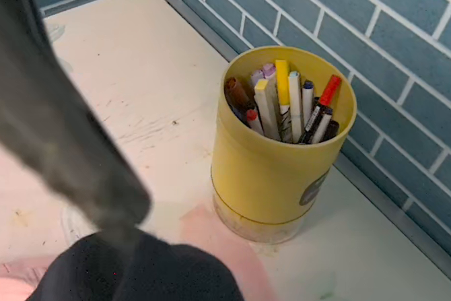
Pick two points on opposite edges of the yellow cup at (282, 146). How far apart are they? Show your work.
Actual size ≈ 10.5 cm
Edge pixels: (217, 114), (329, 170)
Size in the image = √((329 - 217)² + (170 - 114)²) = 125 px
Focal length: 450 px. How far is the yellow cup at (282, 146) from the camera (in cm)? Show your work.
Depth = focal length × actual size / size in the image = 450 × 10.5 / 125 = 37.8 cm
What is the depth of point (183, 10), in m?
0.73
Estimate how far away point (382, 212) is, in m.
0.51
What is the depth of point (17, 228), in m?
0.47
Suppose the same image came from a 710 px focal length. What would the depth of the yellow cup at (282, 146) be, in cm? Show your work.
Depth = focal length × actual size / size in the image = 710 × 10.5 / 125 = 59.6 cm
